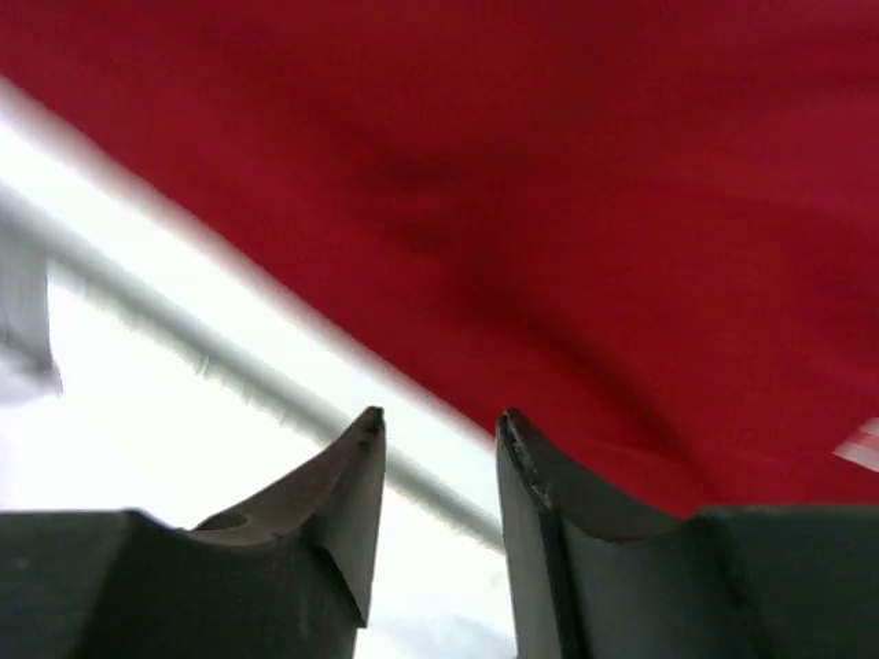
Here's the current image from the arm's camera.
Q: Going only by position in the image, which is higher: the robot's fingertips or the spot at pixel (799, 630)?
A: The robot's fingertips.
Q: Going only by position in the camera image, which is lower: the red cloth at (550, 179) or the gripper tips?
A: The gripper tips.
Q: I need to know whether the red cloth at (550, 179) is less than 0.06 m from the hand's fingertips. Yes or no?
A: No.
